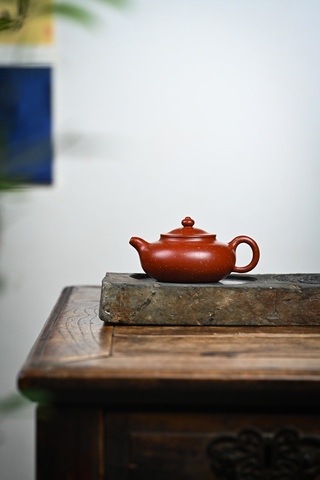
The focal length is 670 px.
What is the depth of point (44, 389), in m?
0.578
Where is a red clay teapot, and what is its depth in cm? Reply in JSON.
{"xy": [191, 256], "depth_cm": 74.3}
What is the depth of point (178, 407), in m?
0.599
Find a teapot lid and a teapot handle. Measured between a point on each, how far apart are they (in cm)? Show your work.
Teapot lid: at (188, 231), depth ≈ 77.7 cm
Teapot handle: at (253, 248), depth ≈ 79.2 cm
Gap in the image plane ≈ 8.0 cm
Depth gap = 79.2 − 77.7 = 1.5 cm
Straight-line distance = √(gap in the image plane² + depth gap²) = √(8.0² + 1.5²) = 8.1 cm
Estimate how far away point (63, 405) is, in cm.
59.1
